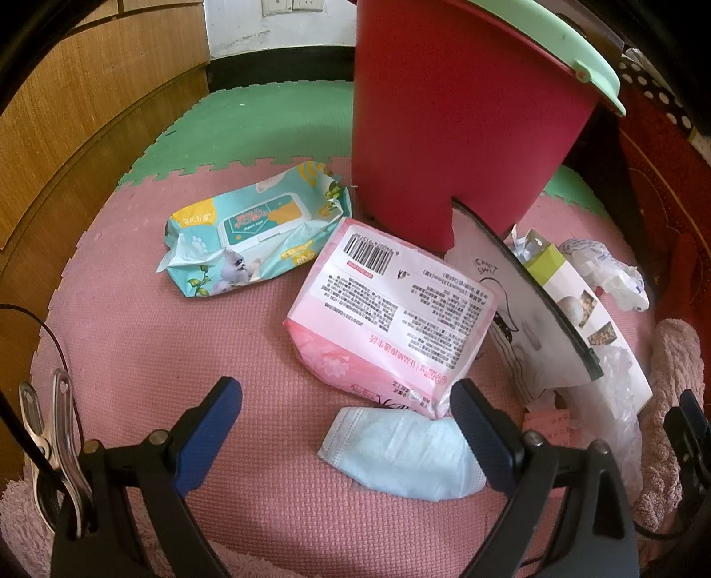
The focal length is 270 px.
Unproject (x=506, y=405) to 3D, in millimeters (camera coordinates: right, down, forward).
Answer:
(143, 88, 196)

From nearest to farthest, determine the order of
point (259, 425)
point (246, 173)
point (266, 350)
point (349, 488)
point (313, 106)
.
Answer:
point (349, 488) < point (259, 425) < point (266, 350) < point (246, 173) < point (313, 106)

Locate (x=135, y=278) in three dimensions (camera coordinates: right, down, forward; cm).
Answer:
(-25.2, -3.1, 25.8)

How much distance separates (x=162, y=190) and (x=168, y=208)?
0.065 metres

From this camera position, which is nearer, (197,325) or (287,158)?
(197,325)

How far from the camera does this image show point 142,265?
0.268 m

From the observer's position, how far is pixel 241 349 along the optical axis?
0.225m

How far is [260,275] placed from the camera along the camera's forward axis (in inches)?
8.68

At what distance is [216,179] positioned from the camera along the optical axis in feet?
1.156

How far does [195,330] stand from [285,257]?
11.1cm

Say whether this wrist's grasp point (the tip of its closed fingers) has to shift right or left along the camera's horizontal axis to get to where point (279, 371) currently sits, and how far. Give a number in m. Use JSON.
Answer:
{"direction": "left", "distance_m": 0.053}

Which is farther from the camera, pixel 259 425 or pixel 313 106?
pixel 313 106

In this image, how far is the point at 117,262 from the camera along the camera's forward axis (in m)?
0.270

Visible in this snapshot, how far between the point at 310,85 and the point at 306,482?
89.1 cm

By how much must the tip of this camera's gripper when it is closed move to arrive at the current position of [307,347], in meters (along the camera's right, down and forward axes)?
(-0.024, -0.005, 0.054)

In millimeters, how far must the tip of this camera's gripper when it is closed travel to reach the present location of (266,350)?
116

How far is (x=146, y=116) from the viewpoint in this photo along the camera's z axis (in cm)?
37.7

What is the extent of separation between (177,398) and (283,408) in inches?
3.88

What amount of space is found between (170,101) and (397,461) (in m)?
0.835

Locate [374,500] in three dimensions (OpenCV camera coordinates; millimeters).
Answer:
(24, 152, 170)

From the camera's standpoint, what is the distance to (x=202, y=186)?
34.4 cm

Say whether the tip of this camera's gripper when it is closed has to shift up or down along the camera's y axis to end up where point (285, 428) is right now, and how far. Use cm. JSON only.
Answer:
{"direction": "down", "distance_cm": 6.3}

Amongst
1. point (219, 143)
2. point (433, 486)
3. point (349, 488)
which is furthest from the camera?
point (219, 143)

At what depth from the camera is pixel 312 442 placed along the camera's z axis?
0.628ft

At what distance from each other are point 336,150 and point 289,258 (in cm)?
27.8

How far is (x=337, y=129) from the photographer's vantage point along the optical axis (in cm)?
44.0
